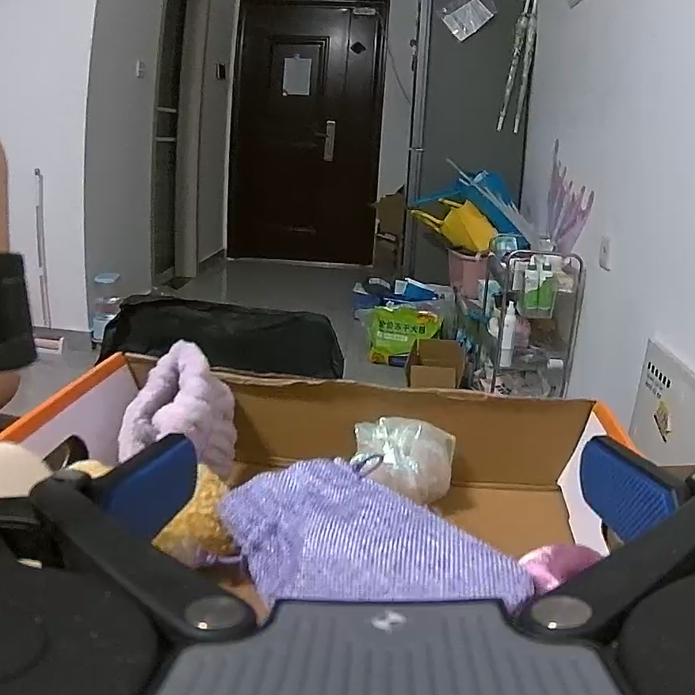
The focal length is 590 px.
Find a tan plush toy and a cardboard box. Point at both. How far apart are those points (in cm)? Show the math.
Tan plush toy: pixel (197, 539), depth ≈ 25.5 cm
Cardboard box: pixel (435, 364), depth ≈ 206.9 cm
Gap in the image plane ≈ 27.0 cm
Depth gap = 206.9 - 25.5 = 181.4 cm
Straight-line distance = √(gap in the image plane² + depth gap²) = √(27.0² + 181.4²) = 183.4 cm
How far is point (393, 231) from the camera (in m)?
4.213
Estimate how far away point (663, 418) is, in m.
1.149
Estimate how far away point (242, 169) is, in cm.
444.3
